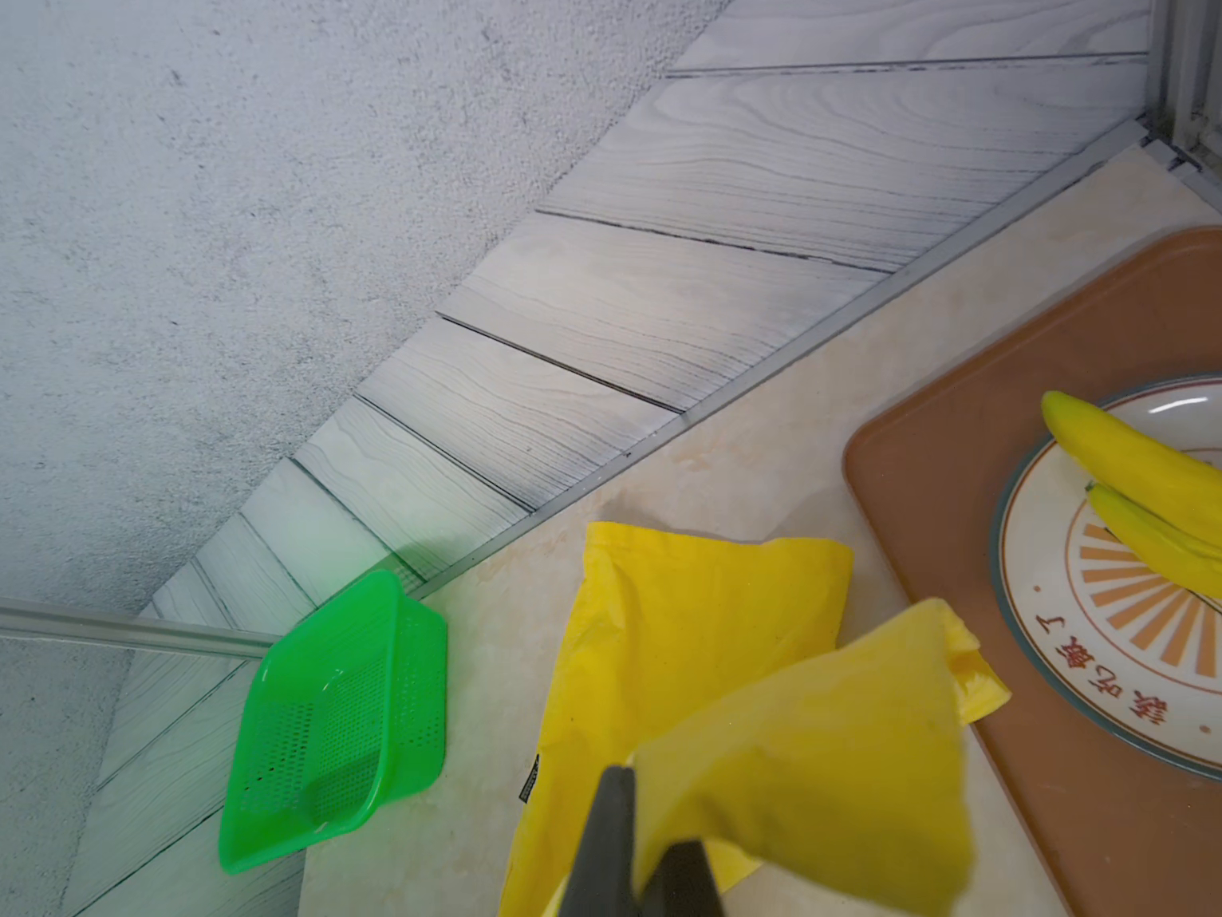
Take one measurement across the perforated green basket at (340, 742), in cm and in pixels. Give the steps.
Real span ≈ 33.5 cm
Edges: (224, 807), (446, 643)
Apparent span = sqrt((446 - 224)^2 + (807 - 643)^2) = 276 px
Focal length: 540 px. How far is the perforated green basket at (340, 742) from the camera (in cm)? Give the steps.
Depth = focal length * real span / apparent span = 540 * 33.5 / 276 = 65.5 cm
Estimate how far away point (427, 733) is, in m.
0.59
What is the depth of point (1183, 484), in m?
0.26
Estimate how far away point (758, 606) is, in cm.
43.9
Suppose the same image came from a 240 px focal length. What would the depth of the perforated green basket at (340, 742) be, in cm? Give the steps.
Depth = focal length * real span / apparent span = 240 * 33.5 / 276 = 29.1 cm
